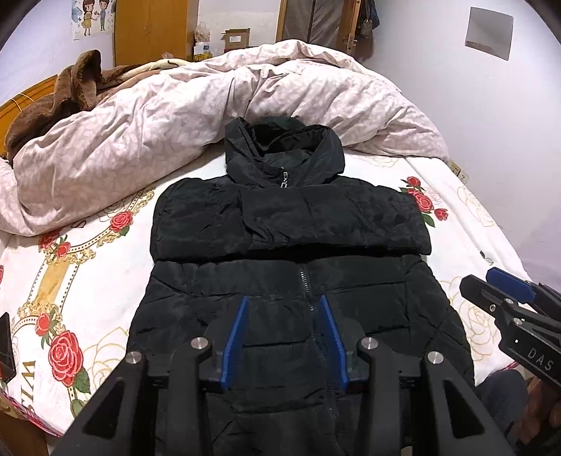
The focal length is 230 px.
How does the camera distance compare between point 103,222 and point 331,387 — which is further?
point 103,222

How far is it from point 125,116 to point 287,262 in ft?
1.593

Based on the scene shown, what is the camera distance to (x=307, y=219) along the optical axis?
0.360 m

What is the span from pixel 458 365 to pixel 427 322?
93 millimetres

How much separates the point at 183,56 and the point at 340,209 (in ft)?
7.745

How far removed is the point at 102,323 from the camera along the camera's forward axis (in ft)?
0.833

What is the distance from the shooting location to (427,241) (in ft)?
1.232

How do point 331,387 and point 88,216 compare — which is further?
point 88,216

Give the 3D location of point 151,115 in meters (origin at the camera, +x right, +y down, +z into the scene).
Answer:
(-0.302, -0.268, 0.424)

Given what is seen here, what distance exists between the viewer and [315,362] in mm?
233

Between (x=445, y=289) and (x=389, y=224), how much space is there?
183mm

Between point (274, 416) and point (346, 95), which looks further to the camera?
point (346, 95)

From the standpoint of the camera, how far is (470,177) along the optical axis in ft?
3.420

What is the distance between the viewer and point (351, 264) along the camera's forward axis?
34.3 centimetres

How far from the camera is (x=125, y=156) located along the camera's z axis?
0.393 m

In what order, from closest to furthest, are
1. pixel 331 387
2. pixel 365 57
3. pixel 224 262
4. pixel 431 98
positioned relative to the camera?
pixel 331 387 < pixel 224 262 < pixel 431 98 < pixel 365 57

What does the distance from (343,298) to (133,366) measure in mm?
285

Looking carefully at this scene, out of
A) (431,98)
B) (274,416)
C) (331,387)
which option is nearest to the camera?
(274,416)

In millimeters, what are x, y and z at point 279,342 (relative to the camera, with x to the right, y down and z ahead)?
(-1, 136, 247)

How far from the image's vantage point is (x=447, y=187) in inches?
21.96

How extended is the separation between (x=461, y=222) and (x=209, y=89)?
0.751 metres

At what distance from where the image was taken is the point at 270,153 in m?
0.568

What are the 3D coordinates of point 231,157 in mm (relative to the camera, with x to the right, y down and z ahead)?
(-112, -160, 493)
